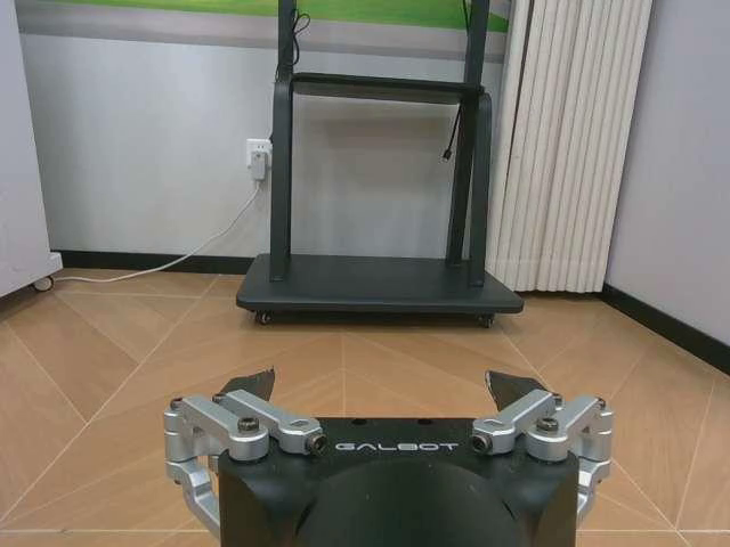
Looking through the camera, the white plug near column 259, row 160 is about 135.0 centimeters away.
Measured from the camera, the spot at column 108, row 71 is 129.5 centimeters away.
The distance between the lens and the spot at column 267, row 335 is 103.0 centimeters.
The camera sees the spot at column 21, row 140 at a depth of 106.0 centimeters.
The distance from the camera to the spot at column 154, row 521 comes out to 51.6 centimeters.
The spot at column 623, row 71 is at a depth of 121.8 centimeters.
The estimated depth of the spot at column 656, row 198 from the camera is 119.8 centimeters.
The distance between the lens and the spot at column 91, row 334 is 98.8 centimeters.
